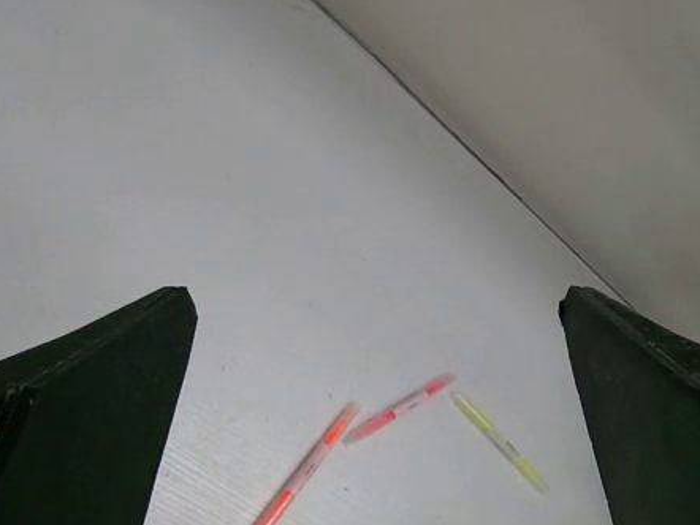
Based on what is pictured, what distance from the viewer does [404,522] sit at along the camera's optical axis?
1.714ft

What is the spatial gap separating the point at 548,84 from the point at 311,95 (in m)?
0.300

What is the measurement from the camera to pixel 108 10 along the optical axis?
0.539 m

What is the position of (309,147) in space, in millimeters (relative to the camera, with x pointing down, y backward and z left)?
(-116, -627, 40)

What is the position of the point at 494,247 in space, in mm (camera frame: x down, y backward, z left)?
(-19, -766, -182)

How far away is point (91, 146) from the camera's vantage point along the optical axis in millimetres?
479

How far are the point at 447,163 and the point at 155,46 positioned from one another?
0.373 meters

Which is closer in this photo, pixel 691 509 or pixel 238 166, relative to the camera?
pixel 691 509

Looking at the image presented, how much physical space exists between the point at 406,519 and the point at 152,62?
448mm

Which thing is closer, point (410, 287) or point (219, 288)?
point (219, 288)

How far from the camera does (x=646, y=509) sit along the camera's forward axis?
10.3 cm

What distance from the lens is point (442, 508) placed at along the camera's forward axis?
554mm

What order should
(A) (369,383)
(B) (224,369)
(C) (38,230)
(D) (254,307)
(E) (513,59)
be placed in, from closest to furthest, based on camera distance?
(C) (38,230) < (B) (224,369) < (D) (254,307) < (A) (369,383) < (E) (513,59)

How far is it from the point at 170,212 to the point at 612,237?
65.4cm

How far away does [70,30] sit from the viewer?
1.667 feet

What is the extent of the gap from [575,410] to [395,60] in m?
0.493

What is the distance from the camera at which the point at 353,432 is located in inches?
20.68

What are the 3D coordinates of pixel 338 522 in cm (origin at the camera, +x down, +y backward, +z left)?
(19.9, -48.5, 0.8)

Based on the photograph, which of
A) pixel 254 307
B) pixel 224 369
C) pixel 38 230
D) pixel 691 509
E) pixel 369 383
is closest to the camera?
pixel 691 509

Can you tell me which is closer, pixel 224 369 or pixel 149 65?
pixel 224 369

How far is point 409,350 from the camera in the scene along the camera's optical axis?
60.4cm

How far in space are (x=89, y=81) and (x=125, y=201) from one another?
0.351 feet

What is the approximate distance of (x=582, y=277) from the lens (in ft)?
2.872
